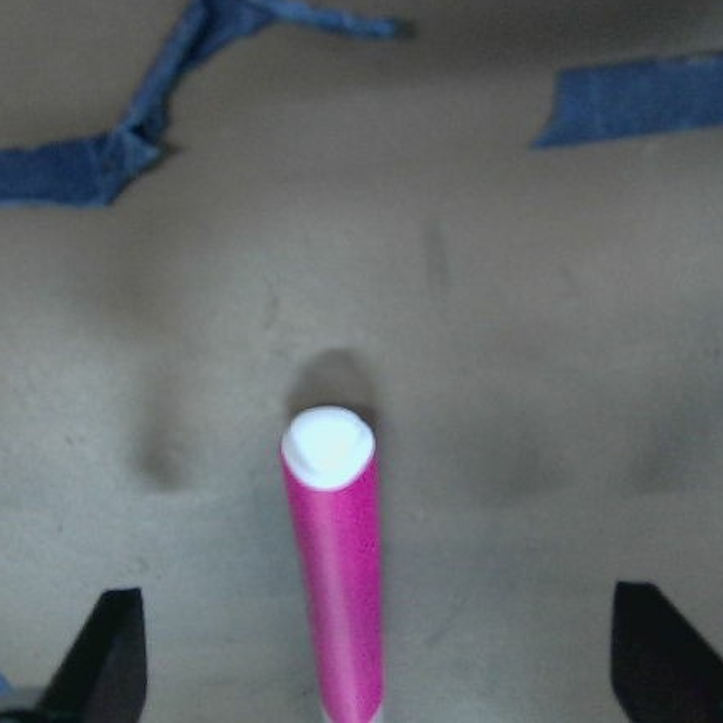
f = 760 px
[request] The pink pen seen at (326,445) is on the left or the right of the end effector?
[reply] Left.
